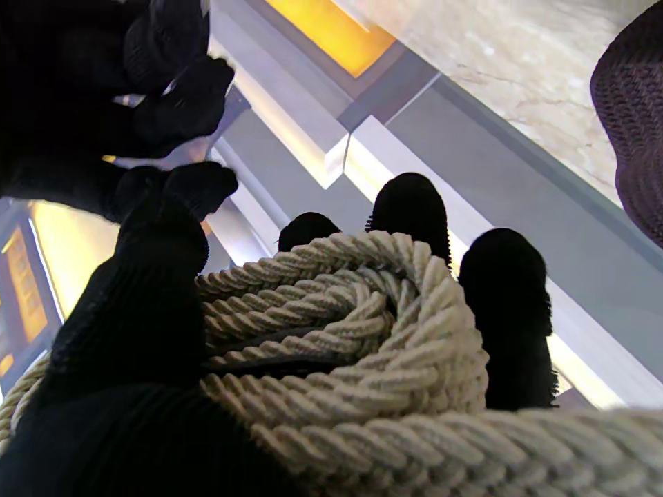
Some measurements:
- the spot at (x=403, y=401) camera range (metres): 0.06
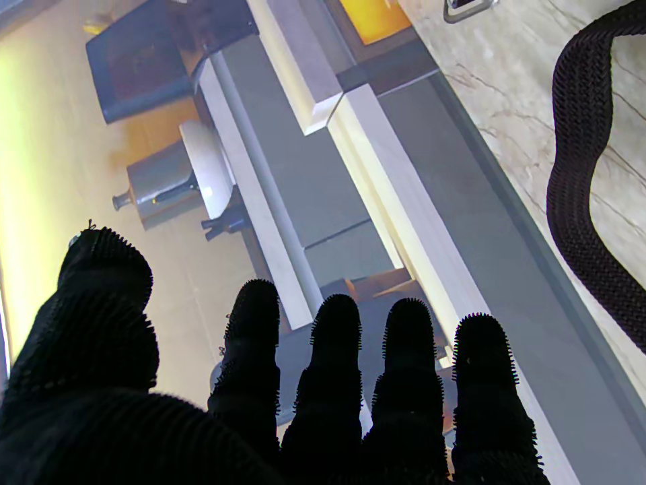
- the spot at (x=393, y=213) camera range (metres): 0.42
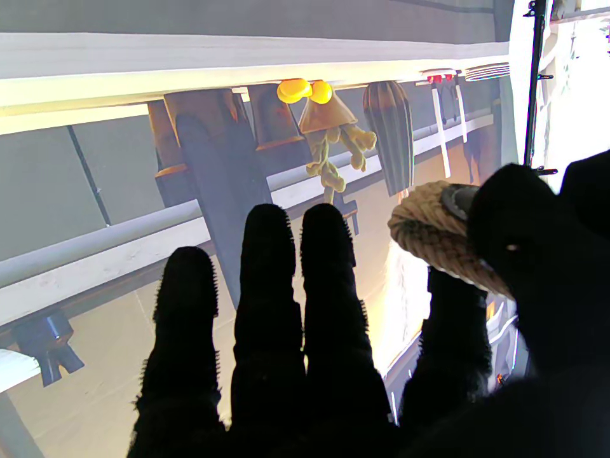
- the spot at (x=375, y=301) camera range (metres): 0.58
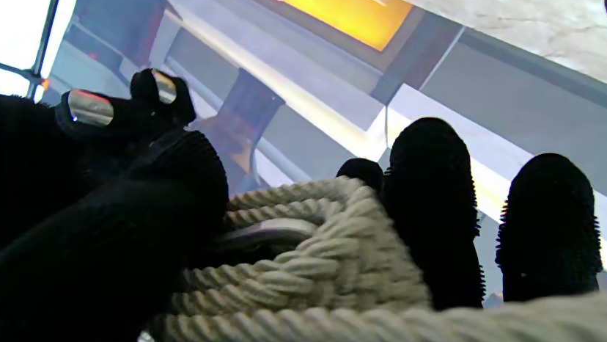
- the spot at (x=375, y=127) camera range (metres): 0.47
